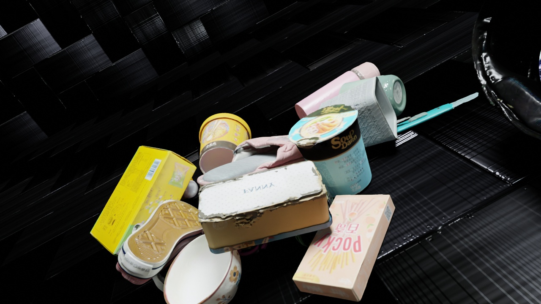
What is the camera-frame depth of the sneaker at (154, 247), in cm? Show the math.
Edge pixels: (122, 276), (196, 208)
Actual size across the line of sight ≈ 16.3 cm
Apparent size = √((196 - 122)² + (276 - 208)²) = 100 px
Focal length ≈ 390 px
Distance from the camera = focal length · actual size / apparent size = 390 · 16.3 / 100 = 63.6 cm
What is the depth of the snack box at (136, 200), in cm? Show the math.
Edge pixels: (172, 151), (112, 254)
Actual size across the line of sight ≈ 23.6 cm
Apparent size = √((172 - 112)² + (254 - 151)²) = 119 px
Distance from the camera = focal length · actual size / apparent size = 390 · 23.6 / 119 = 77.3 cm
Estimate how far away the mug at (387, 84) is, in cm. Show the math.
Edge pixels: (343, 84), (404, 109)
Actual size across the line of sight ≈ 12.9 cm
Apparent size = √((404 - 343)² + (109 - 84)²) = 66 px
Distance from the camera = focal length · actual size / apparent size = 390 · 12.9 / 66 = 76.2 cm
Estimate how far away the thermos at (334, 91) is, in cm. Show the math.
Edge pixels: (295, 110), (376, 66)
Actual size across the line of sight ≈ 20.8 cm
Apparent size = √((376 - 295)² + (110 - 66)²) = 92 px
Distance from the camera = focal length · actual size / apparent size = 390 · 20.8 / 92 = 88.2 cm
